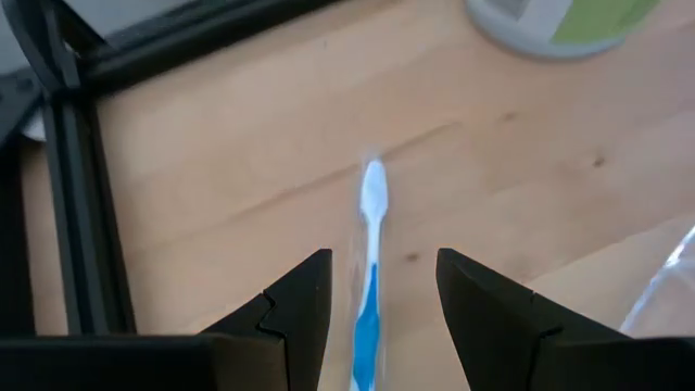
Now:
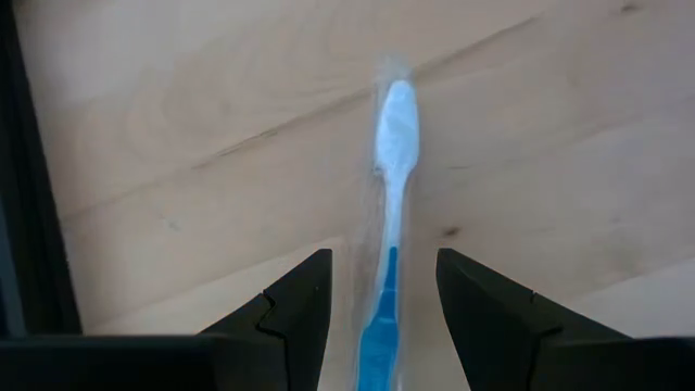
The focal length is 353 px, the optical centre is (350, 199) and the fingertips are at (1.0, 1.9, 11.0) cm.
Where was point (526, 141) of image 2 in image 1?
[454, 198]
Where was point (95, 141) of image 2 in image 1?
[155, 202]
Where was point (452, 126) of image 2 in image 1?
[408, 188]
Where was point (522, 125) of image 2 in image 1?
[451, 188]
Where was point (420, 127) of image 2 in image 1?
[388, 189]
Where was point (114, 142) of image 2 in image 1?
[169, 202]
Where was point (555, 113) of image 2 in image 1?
[471, 180]
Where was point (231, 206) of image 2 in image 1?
[255, 245]
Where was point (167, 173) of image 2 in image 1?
[208, 223]
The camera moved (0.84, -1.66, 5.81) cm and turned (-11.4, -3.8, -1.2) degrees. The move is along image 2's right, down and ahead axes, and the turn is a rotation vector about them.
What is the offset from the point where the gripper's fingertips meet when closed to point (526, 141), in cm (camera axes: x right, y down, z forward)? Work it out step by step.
Same point in image 1: (454, 198)
Lens distortion: small
With the camera's turn undone = (454, 198) rotated by (11.4, 3.8, 1.2) degrees = (483, 128)
Shift in x = 483 - 526 = -43 px
Pixels from centre = 483 - 350 = 133 px
Depth = (focal length × move right - pixels from centre × move ahead) / shift = (353 × 0.84 - 133 × 5.81) / (-43) = (296.52 - 772.73) / (-43) = -476.21 / (-43) = 11.1 cm
Right of the camera = (x - centre x) × depth / focal length = (526 - 350) × 11.1 / 353 = 5.5 cm
Down from the camera = (y - centre y) × depth / focal length = (141 - 199) × 11.1 / 353 = -1.8 cm
Offset = (right, down, depth) - fingertips = (5.5, -1.8, 11.1) - (1.0, 1.9, 11.0) = (4.5, -3.7, 0.1) cm
Is that point where the fingertips would close? no
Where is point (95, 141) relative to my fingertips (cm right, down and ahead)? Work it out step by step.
Same point in image 1: (155, 202)
Lens distortion: small
With the camera's turn undone = (155, 202) rotated by (11.4, 3.8, 1.2) degrees = (182, 128)
Shift in x = 182 - 95 = 87 px
Pixels from centre = 182 - 350 = -168 px
Depth = (focal length × move right - pixels from centre × move ahead) / shift = (353 × 0.84 - (-168) × 5.81) / 87 = (296.52 - (-976.08)) / 87 = 1272.6 / 87 = 14.6 cm
Right of the camera ≈ -10.7 cm
Down from the camera ≈ -2.4 cm
Offset = (right, down, depth) - fingertips = (-10.7, -2.4, 14.6) - (1.0, 1.9, 11.0) = (-11.7, -4.3, 3.6) cm
Is that point where the fingertips would close? no
